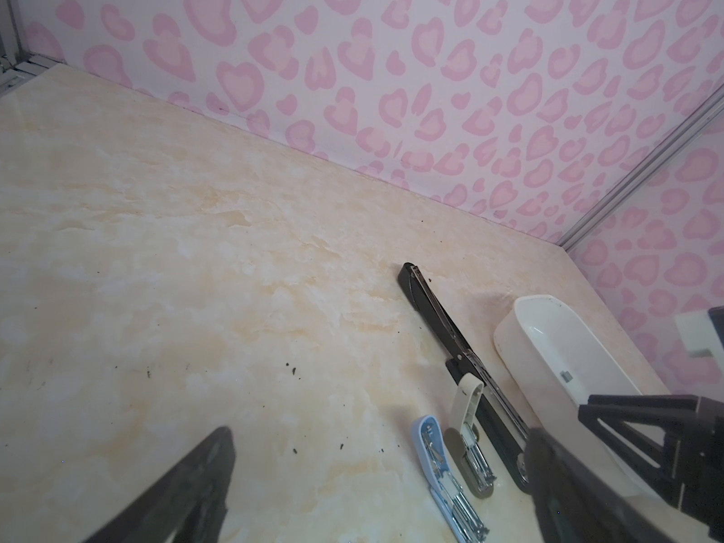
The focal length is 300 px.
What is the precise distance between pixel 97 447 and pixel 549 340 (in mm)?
573

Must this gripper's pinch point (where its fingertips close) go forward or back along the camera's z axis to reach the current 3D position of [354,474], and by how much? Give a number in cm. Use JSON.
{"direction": "forward", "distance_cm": 17.0}

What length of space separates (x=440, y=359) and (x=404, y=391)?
0.08 metres

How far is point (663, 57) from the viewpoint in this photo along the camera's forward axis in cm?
56.2

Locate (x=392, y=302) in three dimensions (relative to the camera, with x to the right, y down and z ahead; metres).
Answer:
(0.042, 0.040, 0.419)

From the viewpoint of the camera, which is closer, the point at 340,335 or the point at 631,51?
the point at 340,335

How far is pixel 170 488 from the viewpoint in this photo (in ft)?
0.24

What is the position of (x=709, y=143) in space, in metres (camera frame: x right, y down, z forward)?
(0.766, -0.263, 0.630)

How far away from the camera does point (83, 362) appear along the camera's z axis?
0.788 ft

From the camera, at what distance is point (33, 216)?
11.67 inches

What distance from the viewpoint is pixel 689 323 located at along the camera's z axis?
0.710 feet

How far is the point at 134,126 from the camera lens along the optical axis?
432mm

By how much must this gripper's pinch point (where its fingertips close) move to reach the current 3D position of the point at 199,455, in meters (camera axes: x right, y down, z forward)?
(-0.046, -0.005, -0.012)

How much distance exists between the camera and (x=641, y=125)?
2.145ft

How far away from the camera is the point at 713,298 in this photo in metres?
0.59

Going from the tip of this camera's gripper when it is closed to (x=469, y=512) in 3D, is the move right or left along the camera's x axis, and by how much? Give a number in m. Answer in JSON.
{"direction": "right", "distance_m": 0.095}

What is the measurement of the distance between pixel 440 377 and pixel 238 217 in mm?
319

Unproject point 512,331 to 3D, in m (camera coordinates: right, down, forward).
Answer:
(0.209, 0.078, 0.410)

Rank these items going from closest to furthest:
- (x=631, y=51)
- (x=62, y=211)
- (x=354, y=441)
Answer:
(x=354, y=441), (x=62, y=211), (x=631, y=51)

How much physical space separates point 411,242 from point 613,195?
63.7 cm

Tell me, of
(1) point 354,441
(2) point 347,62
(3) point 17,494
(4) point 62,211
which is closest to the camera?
(3) point 17,494

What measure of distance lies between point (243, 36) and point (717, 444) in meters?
0.68

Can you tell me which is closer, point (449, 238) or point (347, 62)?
point (347, 62)

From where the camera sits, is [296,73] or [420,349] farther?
[296,73]

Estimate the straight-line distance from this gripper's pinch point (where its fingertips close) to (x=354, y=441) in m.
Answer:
0.21

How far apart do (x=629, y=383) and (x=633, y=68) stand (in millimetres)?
567

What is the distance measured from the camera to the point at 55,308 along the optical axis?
0.26 m
